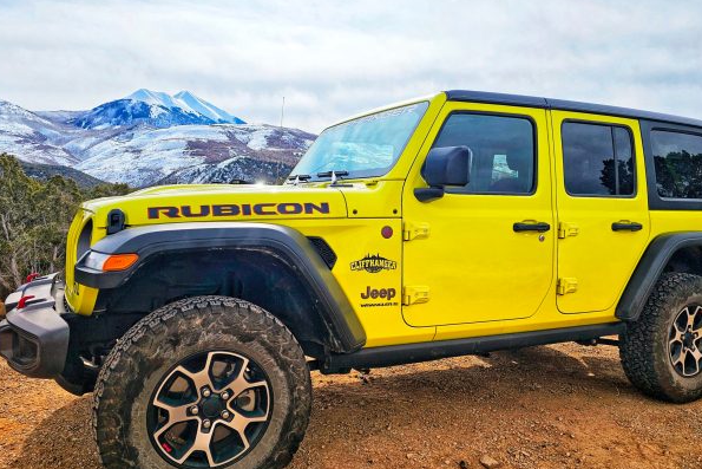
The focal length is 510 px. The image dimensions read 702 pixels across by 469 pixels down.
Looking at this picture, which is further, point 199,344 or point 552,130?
point 552,130

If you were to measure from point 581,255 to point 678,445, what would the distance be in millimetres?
1212

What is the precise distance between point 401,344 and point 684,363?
2.28 meters

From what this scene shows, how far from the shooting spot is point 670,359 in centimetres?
347

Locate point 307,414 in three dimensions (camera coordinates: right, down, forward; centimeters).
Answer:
(-20, 85, 243)

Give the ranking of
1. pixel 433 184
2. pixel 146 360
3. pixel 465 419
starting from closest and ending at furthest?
pixel 146 360 < pixel 433 184 < pixel 465 419

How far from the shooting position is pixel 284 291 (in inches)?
104

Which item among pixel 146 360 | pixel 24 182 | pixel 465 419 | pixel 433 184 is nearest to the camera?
pixel 146 360

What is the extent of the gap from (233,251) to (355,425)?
138cm

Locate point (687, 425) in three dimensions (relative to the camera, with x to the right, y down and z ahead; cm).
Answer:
(212, 120, 313)

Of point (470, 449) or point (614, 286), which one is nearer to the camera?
point (470, 449)

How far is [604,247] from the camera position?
10.8 feet

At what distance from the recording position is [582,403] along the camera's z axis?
11.5 feet

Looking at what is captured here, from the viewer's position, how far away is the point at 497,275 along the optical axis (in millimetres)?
2963

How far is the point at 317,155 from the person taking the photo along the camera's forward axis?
372 cm

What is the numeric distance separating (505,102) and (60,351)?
2698mm

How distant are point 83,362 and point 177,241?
85cm

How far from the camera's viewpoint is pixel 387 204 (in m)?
2.70

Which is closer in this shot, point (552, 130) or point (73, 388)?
point (73, 388)

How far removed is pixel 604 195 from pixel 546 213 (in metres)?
0.58

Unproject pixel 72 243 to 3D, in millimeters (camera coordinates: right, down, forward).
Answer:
(-1463, 50, 2784)

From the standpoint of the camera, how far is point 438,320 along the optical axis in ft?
9.31

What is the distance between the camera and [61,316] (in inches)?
97.2
